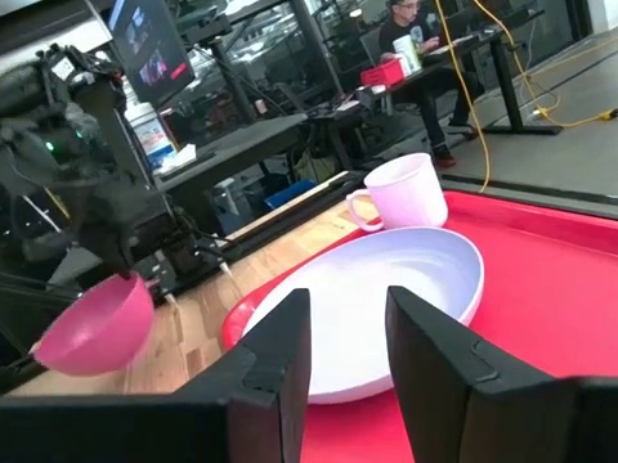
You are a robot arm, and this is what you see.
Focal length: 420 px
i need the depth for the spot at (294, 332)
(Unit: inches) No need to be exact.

3 inches

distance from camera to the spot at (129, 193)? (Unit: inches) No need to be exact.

20 inches

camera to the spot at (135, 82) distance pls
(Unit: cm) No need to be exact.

133 centimetres

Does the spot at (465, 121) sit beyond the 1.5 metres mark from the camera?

yes

